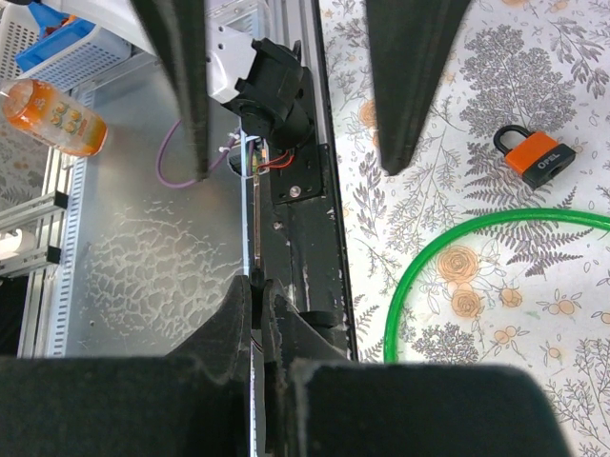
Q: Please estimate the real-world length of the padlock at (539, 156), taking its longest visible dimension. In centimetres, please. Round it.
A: 7 cm
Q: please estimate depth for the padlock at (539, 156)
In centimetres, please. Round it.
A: 39 cm
